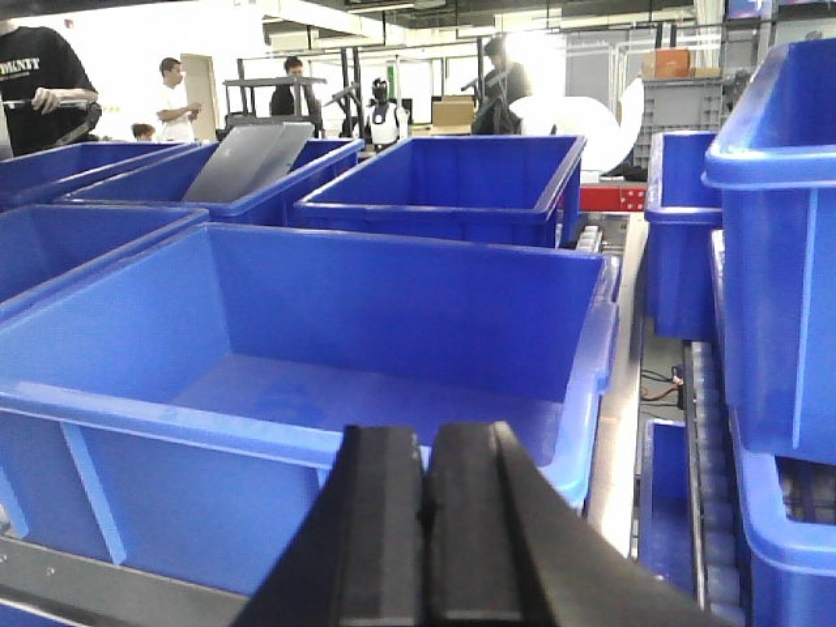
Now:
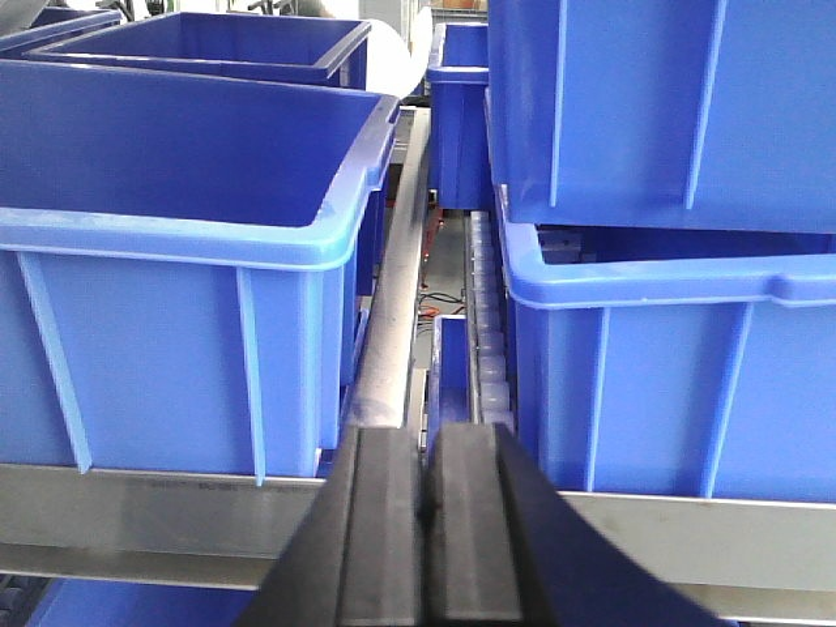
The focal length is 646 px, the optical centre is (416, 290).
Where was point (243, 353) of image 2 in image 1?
hidden
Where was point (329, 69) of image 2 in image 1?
[548, 211]
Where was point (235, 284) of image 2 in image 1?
hidden
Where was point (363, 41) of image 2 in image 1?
[578, 162]
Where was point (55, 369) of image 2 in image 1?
hidden
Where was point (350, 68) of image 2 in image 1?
[565, 196]
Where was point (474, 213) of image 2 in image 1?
[695, 344]
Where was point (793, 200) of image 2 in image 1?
out of view
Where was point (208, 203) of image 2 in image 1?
[437, 346]
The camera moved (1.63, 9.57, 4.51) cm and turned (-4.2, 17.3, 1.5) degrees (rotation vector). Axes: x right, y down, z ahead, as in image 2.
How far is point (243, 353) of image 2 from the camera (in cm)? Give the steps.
Same point in image 1: hidden, so can't triangulate
Depth by eye ≈ 32.4 cm
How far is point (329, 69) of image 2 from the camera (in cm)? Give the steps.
Same point in image 1: (548, 211)
Lens distortion: small
Without the rotation = (548, 211) rotated by (4.2, -17.3, -1.5) degrees = (349, 163)
Shift in y = 163 - 69 = 94 px
Pixels from centre = 163 - 290 = -127 px
Depth = (focal length * move down - pixels from centre * move ahead) / shift = (646 * 9.57 - (-127) * 4.51) / 94 = (6182.22 - (-572.77)) / 94 = 6754.99 / 94 = 71.9 cm
